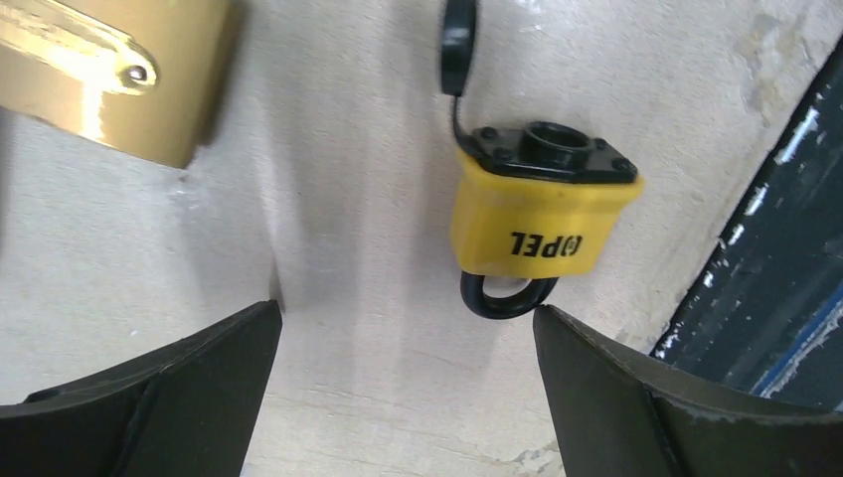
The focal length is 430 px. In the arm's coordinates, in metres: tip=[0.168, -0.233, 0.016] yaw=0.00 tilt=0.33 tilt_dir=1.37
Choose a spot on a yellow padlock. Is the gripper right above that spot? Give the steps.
Yellow padlock: pixel (549, 183)
Where the gripper would land: (404, 295)
Error right in the picture ≈ 0.037 m
Error up in the picture ≈ 0.054 m
Picture right, in the arm's axes = (cos(yaw), sin(yaw)) = (cos(0.00), sin(0.00)) = (1.000, 0.000)
Picture up, in the arm's axes = (-sin(yaw), cos(yaw)) = (0.000, 1.000)
Move = error right · picture right + error up · picture up = 0.037 · (1.000, 0.000) + 0.054 · (0.000, 1.000) = (0.037, 0.054) m
Target = tip + move = (0.168, -0.233) + (0.037, 0.054) = (0.205, -0.179) m
Distance to move = √(0.037² + 0.054²) = 0.065 m
Lined up (within 0.02 m)? 0.065 ≥ 0.02, so no
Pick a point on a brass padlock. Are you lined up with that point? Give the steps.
Brass padlock: pixel (112, 65)
Where the gripper would land: (404, 295)
Error right in the picture ≈ -0.065 m
Error up in the picture ≈ 0.081 m
Picture right, in the arm's axes = (cos(yaw), sin(yaw)) = (cos(0.00), sin(0.00)) = (1.000, 0.000)
Picture up, in the arm's axes = (-sin(yaw), cos(yaw)) = (0.000, 1.000)
Move = error right · picture right + error up · picture up = -0.065 · (1.000, 0.000) + 0.081 · (0.000, 1.000) = (-0.065, 0.081) m
Target = tip + move = (0.168, -0.233) + (-0.065, 0.081) = (0.103, -0.152) m
Distance to move = √((-0.065)² + 0.081²) = 0.104 m
Lined up (within 0.02 m)? 0.104 ≥ 0.02, so no
